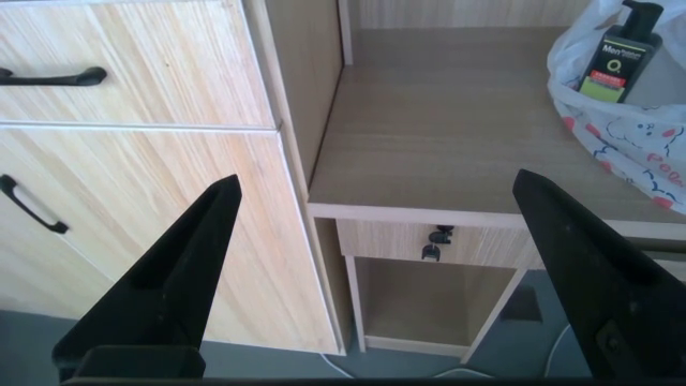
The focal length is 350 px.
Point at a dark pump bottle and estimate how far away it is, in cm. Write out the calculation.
Position in the image: (629, 44)
Opposite edges: (602, 38), (646, 64)
Span in pixels = √((646 - 602)² + (64 - 38)²) = 51 px
Real span ≈ 6.0 cm
Distance = focal length × real span / span in pixels = 350 × 6.0 / 51 = 41.2 cm
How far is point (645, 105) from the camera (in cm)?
47.5
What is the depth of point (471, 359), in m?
0.910
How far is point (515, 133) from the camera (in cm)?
47.3
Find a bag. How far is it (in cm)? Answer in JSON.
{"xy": [632, 135], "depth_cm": 37.9}
